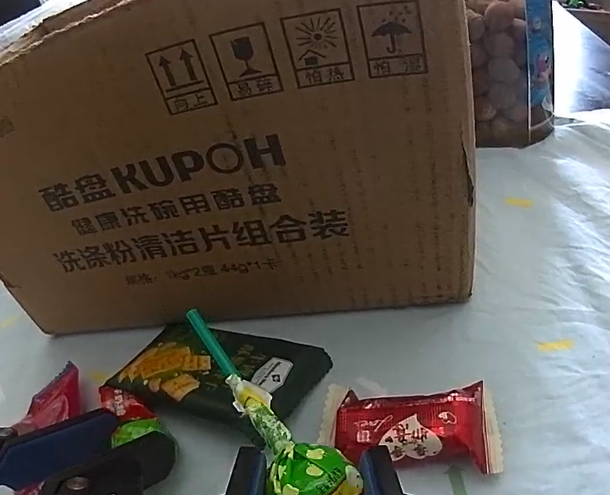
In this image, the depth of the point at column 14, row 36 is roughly 0.43 metres.
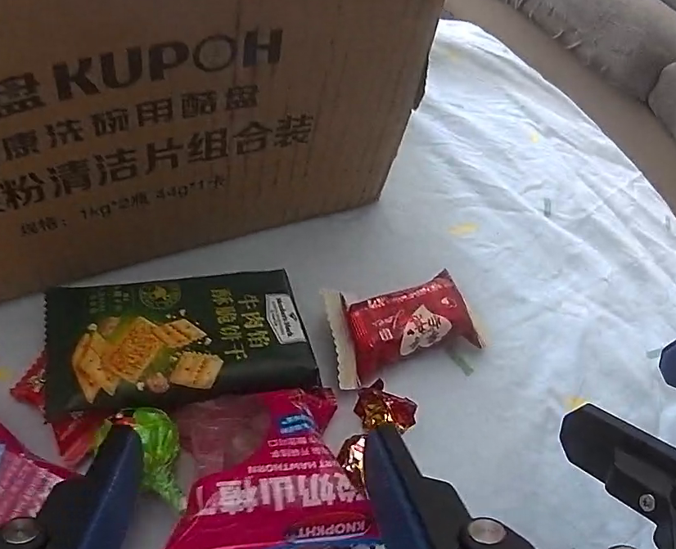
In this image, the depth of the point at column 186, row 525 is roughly 0.10 metres.
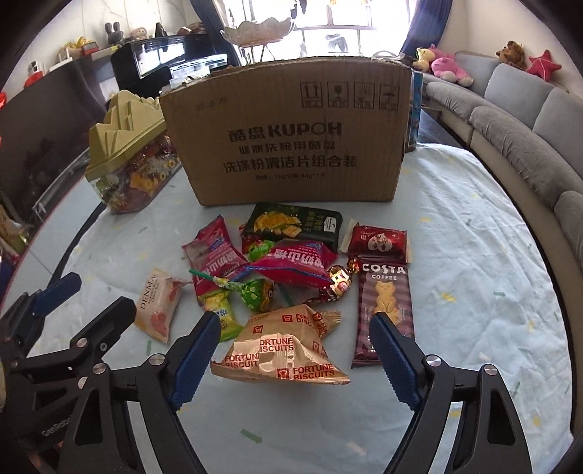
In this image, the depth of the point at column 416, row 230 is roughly 0.20 metres.
